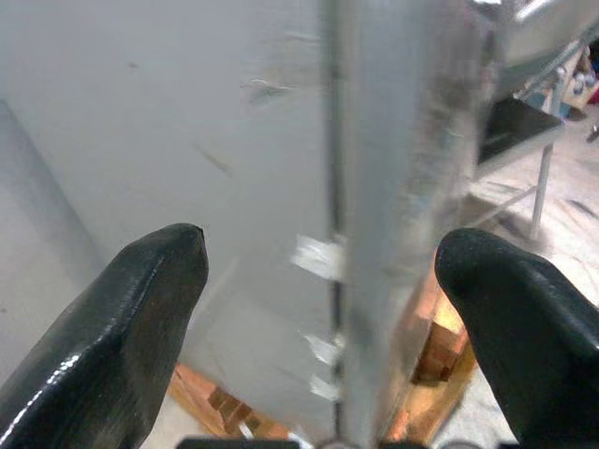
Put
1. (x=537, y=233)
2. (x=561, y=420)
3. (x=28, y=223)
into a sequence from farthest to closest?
(x=537, y=233)
(x=28, y=223)
(x=561, y=420)

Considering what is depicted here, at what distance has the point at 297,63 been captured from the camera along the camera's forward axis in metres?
0.18

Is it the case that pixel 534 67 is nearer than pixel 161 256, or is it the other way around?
pixel 161 256

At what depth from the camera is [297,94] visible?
189 mm

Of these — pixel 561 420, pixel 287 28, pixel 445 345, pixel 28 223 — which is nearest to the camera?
pixel 561 420

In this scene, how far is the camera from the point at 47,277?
1.950ft

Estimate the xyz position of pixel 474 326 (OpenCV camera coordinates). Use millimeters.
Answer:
(40, 24, 88)

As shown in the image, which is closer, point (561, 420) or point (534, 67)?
point (561, 420)

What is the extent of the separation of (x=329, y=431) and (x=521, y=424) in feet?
1.56

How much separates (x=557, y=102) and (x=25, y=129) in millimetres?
1103

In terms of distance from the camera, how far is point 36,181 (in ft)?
1.73

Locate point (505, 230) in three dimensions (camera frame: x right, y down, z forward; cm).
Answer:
(65.3, 2.2, 121.6)

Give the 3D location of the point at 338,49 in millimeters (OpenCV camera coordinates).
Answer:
(15, -75, 163)

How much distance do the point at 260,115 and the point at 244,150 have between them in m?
0.03

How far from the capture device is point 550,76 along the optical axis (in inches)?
36.86

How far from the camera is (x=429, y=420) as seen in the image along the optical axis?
2.391 ft

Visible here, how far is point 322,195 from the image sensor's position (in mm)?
225

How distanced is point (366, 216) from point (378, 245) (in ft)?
0.08

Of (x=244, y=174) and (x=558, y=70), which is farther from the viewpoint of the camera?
(x=558, y=70)

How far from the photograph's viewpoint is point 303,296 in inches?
12.31

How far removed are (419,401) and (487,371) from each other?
2.671 ft

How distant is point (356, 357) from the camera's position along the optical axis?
0.33 m

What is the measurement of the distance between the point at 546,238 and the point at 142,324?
136.5 cm
